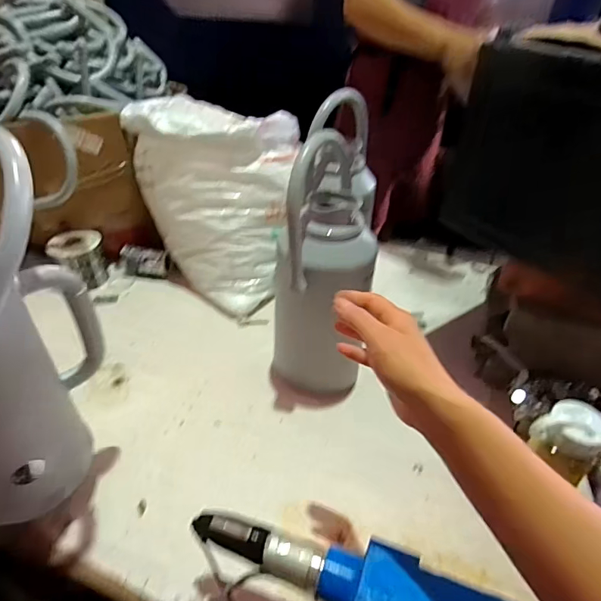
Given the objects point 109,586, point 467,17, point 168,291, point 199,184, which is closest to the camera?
point 109,586

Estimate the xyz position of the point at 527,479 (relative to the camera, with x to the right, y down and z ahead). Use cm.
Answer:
(15.5, 12.3, 30.1)

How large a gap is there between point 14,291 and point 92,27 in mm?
961

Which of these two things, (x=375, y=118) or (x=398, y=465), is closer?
(x=398, y=465)

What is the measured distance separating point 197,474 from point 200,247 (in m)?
0.50

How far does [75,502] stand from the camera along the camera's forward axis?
2.052ft

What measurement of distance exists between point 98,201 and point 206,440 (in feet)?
2.14

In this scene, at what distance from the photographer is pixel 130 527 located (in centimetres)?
60.4

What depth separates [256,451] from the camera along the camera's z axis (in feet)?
2.38

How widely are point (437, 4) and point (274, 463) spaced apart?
3.800 ft

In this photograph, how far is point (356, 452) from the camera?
72.2 centimetres

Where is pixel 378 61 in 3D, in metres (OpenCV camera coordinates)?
(0.207, -0.631, 1.208)

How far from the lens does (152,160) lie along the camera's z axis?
93.2cm

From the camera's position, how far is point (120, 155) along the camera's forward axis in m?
1.03

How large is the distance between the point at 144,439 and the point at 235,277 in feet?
1.32

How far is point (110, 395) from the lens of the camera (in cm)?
79.0

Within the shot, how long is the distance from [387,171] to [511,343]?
741 mm

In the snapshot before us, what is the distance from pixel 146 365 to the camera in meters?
0.85

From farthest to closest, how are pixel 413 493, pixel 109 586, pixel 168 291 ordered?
pixel 168 291 > pixel 413 493 > pixel 109 586

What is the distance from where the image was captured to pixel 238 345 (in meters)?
0.92

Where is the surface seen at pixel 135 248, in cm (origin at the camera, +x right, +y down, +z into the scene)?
(-39.6, -12.2, 106.4)

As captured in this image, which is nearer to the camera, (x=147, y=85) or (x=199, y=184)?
(x=199, y=184)
